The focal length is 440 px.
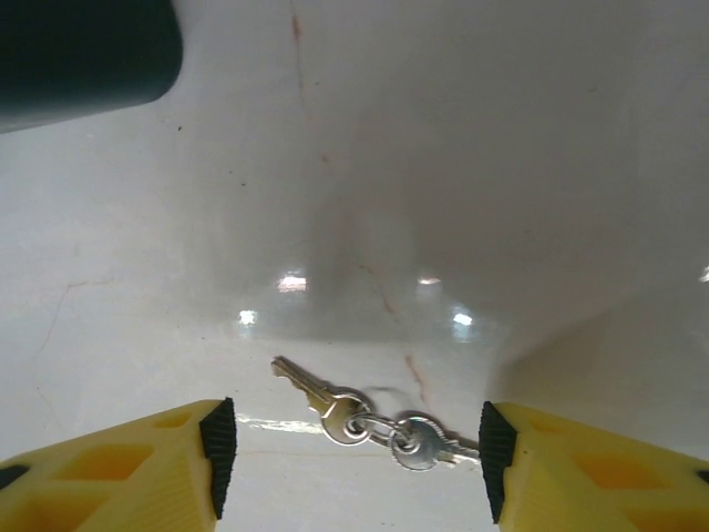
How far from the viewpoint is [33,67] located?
0.063m

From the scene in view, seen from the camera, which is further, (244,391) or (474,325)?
(244,391)

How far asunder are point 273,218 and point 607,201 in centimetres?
6.5

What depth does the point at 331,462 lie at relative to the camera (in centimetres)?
12.6

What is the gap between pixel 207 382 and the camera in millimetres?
128

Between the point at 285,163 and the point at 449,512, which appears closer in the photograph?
the point at 285,163

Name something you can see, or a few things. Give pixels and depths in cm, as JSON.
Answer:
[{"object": "tabletop", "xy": [465, 166], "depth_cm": 7.9}, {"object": "key", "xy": [312, 390], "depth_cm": 11.5}]

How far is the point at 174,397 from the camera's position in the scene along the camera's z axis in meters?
0.137

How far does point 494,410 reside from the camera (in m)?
0.086

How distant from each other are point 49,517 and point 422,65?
0.292 feet

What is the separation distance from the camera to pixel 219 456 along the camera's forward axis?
86 millimetres

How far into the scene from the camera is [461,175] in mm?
80

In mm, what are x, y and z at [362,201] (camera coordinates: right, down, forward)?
(2, -13, 88)

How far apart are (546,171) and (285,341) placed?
0.236 ft

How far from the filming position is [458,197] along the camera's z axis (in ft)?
0.267

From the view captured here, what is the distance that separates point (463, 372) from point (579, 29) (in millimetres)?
69

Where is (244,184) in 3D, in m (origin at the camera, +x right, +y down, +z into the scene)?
(-0.024, -0.018, 0.095)

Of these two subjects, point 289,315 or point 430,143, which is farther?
point 289,315
